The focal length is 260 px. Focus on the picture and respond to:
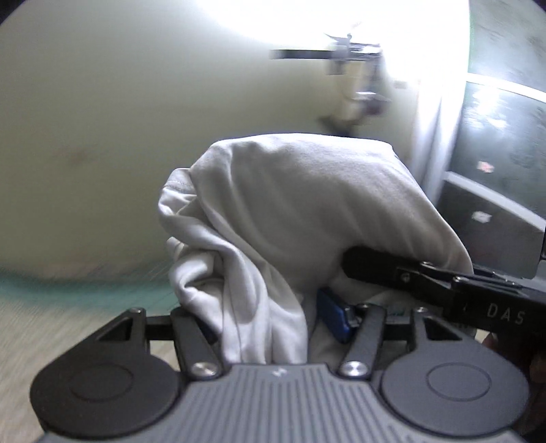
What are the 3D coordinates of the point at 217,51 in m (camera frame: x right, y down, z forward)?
(-0.097, -0.291, 0.317)

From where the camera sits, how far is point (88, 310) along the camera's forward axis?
29.5cm

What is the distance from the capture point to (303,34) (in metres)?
0.355

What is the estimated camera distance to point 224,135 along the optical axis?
0.393 meters

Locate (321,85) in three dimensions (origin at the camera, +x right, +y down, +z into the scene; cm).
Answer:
(8.2, -28.6, 42.1)

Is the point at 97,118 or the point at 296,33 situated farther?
the point at 296,33

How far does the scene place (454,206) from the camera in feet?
1.758

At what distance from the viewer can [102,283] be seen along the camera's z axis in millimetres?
358

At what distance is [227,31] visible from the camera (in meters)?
0.305

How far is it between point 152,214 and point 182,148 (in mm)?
125

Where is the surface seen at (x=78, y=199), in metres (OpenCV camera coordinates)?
(-0.330, -0.059, 0.321)

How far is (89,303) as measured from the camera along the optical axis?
30.8 cm

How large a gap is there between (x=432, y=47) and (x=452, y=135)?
10.64 inches

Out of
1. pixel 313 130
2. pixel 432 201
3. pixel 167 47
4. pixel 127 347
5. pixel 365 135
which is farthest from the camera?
pixel 432 201

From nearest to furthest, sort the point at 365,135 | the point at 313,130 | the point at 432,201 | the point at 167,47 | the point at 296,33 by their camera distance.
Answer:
the point at 167,47 → the point at 296,33 → the point at 313,130 → the point at 365,135 → the point at 432,201

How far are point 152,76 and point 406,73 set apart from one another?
22.22 inches

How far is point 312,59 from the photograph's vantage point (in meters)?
0.384

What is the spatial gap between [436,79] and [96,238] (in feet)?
2.839

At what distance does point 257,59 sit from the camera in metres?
0.350

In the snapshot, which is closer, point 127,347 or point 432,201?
point 127,347

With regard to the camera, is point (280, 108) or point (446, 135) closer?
point (280, 108)

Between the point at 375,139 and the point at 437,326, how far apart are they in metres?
0.556

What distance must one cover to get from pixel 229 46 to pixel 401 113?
0.445 meters
